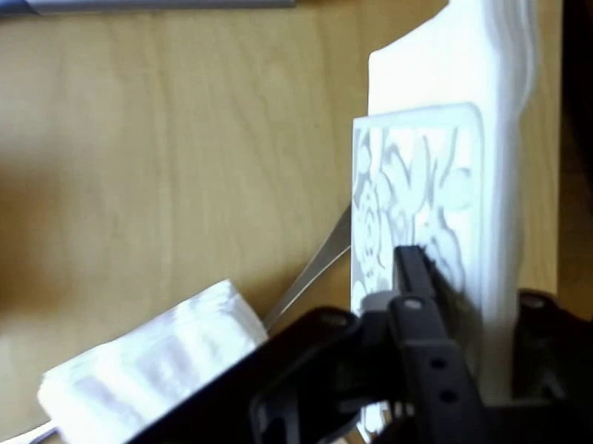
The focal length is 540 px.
the point at (393, 316) distance from the point at (536, 249) (cm) ... 24.6
the point at (440, 263) camera depth (cm) ... 14.4
the holder at (414, 197) distance to camera (cm) ... 16.7
